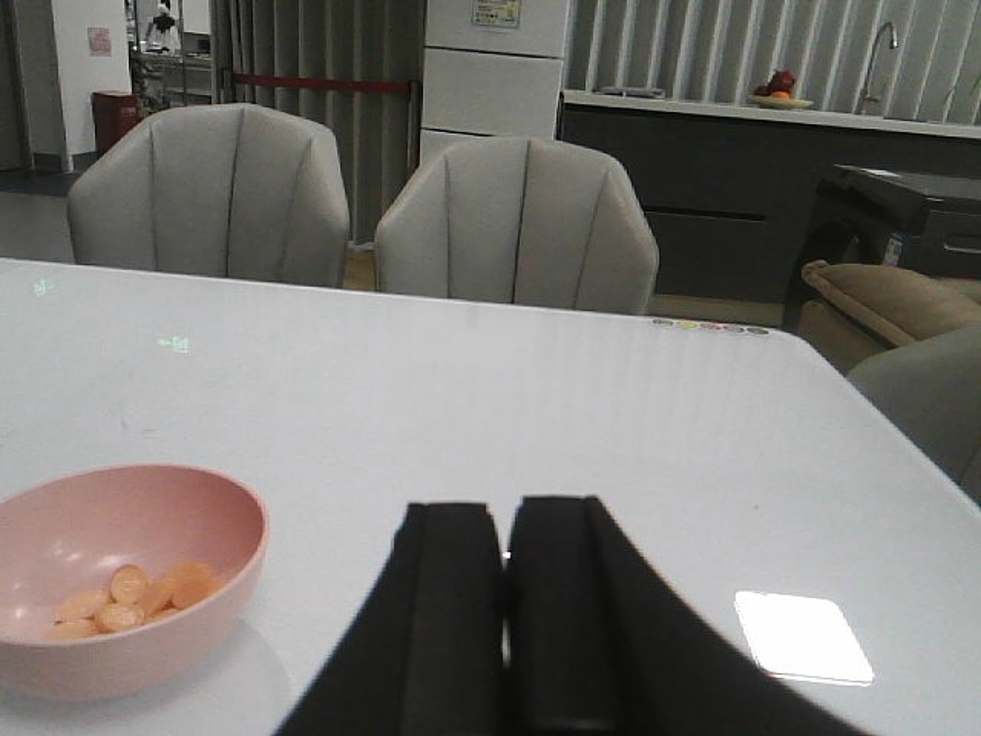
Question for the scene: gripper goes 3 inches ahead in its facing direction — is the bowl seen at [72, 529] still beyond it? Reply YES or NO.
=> YES.
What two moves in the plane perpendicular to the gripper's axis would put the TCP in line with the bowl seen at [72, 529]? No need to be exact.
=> To line the gripper up with the bowl seen at [72, 529] in its own frame, it should move 0.20 meters to the left and 0.14 meters down.
